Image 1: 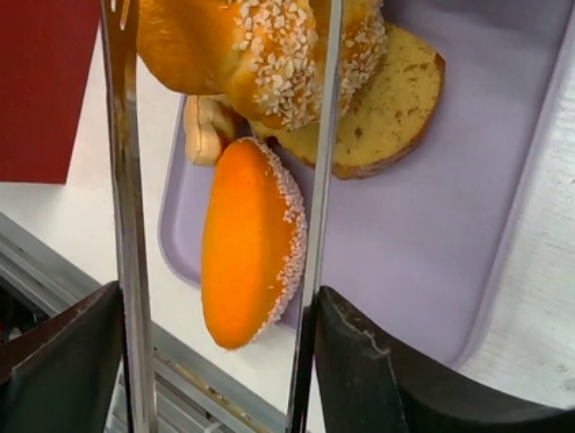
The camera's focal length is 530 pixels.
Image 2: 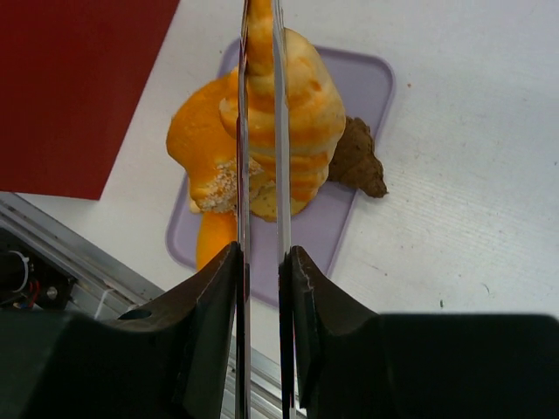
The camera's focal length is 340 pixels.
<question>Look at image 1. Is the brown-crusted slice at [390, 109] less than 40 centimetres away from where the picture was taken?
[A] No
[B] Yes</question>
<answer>[B] Yes</answer>
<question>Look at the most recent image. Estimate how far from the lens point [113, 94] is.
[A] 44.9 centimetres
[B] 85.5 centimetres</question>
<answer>[A] 44.9 centimetres</answer>
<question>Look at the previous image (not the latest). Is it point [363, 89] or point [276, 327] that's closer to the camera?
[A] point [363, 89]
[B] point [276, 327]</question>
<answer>[A] point [363, 89]</answer>
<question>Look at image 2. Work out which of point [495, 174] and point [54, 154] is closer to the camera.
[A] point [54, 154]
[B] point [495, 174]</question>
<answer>[B] point [495, 174]</answer>
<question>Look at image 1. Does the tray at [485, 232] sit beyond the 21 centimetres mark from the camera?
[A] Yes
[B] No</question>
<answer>[A] Yes</answer>
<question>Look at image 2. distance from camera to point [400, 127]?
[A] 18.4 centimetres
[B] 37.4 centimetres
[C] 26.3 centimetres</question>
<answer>[B] 37.4 centimetres</answer>
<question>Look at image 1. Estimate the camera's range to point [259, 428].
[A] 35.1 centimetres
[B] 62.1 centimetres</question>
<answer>[A] 35.1 centimetres</answer>
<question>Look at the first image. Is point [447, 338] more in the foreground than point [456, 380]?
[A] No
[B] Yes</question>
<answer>[A] No</answer>
